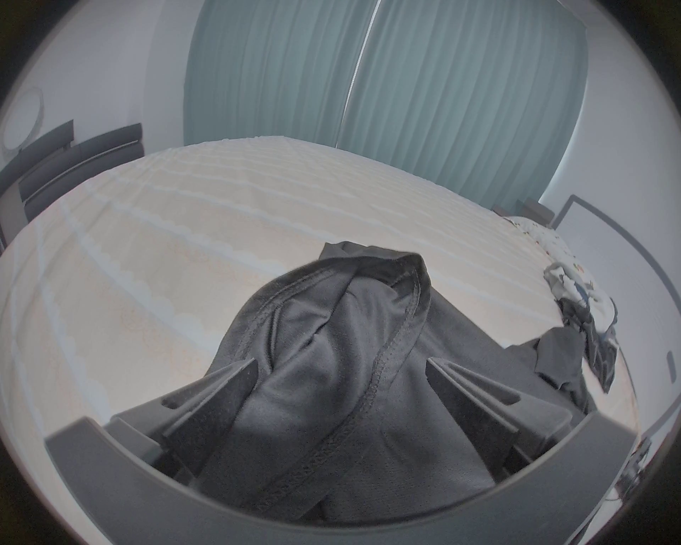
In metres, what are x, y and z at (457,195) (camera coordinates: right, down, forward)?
(0.653, -0.427, 0.865)

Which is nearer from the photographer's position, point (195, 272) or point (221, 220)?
point (195, 272)

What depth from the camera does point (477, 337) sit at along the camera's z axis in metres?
0.130

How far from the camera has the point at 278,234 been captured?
187 mm

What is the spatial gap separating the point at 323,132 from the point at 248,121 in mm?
683

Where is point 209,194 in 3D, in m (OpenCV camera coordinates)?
(-0.188, -0.113, 0.220)

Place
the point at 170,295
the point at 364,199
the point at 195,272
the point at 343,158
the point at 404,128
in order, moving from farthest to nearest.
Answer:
the point at 404,128
the point at 343,158
the point at 364,199
the point at 195,272
the point at 170,295

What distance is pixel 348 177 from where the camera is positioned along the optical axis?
0.434 meters

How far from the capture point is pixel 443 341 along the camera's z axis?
0.409 ft

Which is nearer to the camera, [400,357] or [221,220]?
[400,357]

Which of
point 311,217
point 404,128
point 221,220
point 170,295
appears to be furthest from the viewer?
point 404,128

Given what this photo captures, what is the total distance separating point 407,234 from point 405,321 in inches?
6.97

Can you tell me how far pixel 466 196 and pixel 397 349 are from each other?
5.143ft

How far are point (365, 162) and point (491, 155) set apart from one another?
3.469 feet

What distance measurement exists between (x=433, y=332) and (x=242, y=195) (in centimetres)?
28.6

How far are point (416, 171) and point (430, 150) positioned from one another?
0.597 feet

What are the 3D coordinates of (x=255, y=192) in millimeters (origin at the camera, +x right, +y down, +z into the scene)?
(-127, -122, 251)

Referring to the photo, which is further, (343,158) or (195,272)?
(343,158)

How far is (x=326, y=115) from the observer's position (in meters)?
1.061

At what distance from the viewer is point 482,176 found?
1056mm

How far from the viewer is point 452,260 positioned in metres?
0.246

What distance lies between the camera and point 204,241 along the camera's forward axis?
15.2cm

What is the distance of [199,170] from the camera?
0.931 ft
